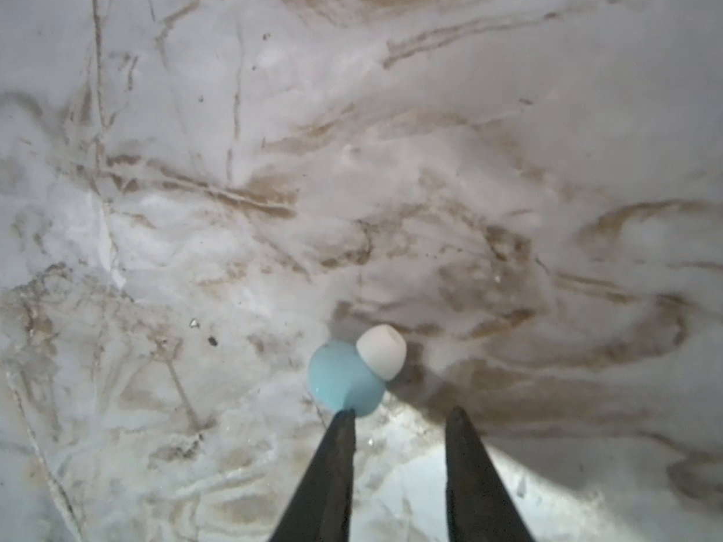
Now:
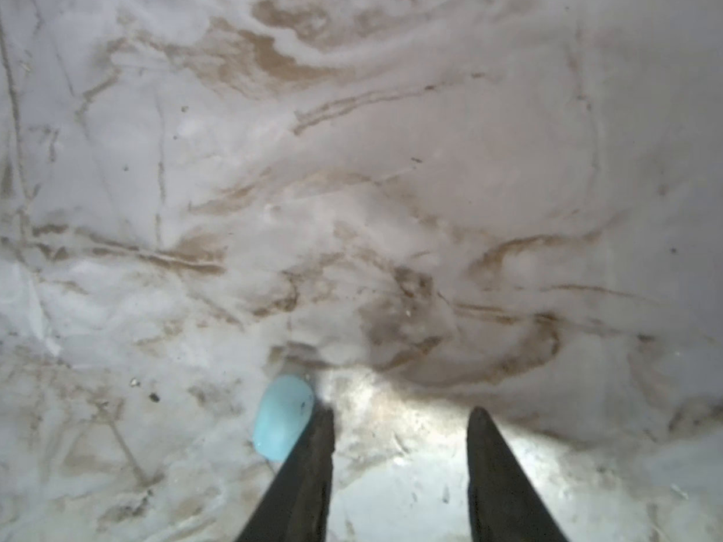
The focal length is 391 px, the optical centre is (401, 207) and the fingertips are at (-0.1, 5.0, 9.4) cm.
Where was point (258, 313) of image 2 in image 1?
[326, 264]
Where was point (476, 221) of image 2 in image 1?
[593, 178]
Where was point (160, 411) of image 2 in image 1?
[217, 355]
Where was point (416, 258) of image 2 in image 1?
[514, 216]
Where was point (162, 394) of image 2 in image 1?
[221, 338]
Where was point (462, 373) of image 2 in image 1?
[557, 355]
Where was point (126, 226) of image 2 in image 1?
[197, 161]
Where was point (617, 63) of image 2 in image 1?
out of view
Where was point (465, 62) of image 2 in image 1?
out of view
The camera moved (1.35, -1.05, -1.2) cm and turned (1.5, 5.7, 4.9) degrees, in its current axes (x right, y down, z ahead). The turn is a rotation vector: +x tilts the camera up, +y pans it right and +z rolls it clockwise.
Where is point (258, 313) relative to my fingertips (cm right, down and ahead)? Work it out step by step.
Same point in image 1: (326, 264)
Lens distortion: small
With the camera's turn undone = (326, 264) rotated by (-1.5, -5.7, -4.9) degrees = (290, 284)
Shift in x = 290 - 258 = 32 px
Pixels from centre = 290 - 401 = -111 px
Depth = (focal length × move right - pixels from centre × move ahead) / shift = (391 × 1.35 - (-111) × (-1.2)) / 32 = (527.85 - 133.2) / 32 = 394.65 / 32 = 12.3 cm
Right of the camera ≈ -4.5 cm
Down from the camera ≈ 3.1 cm
Offset = (right, down, depth) - fingertips = (-4.5, 3.1, 12.3) - (-0.1, 5.0, 9.4) = (-4.4, -1.9, 2.9) cm
Is that point where the fingertips would close? no
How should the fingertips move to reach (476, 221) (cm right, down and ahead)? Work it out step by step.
Same point in image 1: (593, 178)
Lens distortion: small
With the camera's turn undone = (593, 178) rotated by (-1.5, -5.7, -4.9) degrees = (544, 175)
Shift in x = 544 - 476 = 68 px
Pixels from centre = 544 - 401 = 143 px
Depth = (focal length × move right - pixels from centre × move ahead) / shift = (391 × 1.35 - 143 × (-1.2)) / 68 = (527.85 - (-171.6)) / 68 = 699.45 / 68 = 10.3 cm
Right of the camera = (x - centre x) × depth / focal length = (476 - 401) × 10.3 / 391 = 2.0 cm
Down from the camera = (y - centre y) × depth / focal length = (221 - 207) × 10.3 / 391 = 0.4 cm
Offset = (right, down, depth) - fingertips = (2.0, 0.4, 10.3) - (-0.1, 5.0, 9.4) = (2.1, -4.6, 0.9) cm
Is that point where the fingertips would close? no
